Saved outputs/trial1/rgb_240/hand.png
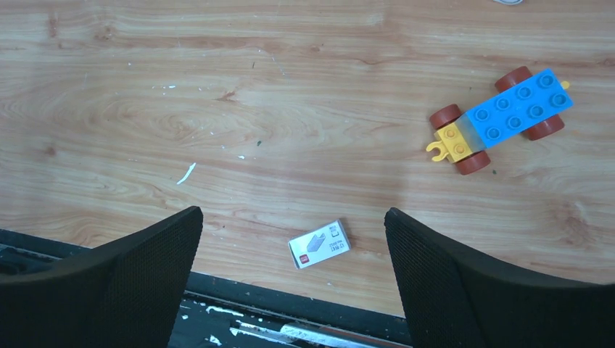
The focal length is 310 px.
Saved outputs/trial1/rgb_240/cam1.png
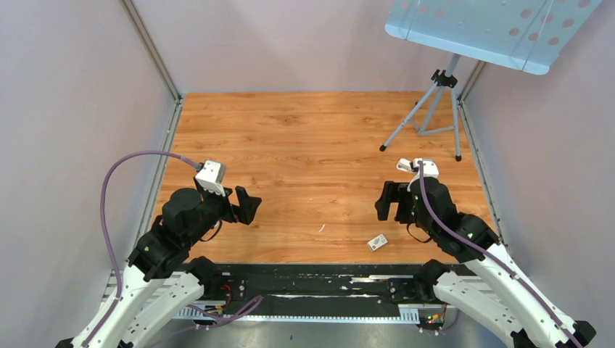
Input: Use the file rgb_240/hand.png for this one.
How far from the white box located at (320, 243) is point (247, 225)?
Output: 3.4 in.
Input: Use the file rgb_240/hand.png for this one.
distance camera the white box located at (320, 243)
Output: 12.1 in.
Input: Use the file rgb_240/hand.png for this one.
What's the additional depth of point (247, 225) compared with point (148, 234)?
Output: 9.5 in.
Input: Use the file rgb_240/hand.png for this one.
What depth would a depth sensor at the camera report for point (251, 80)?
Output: 13.7 in.
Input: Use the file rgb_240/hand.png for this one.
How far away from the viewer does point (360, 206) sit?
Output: 12.4 in.
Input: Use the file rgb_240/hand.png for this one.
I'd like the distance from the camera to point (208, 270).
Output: 13.9 in.
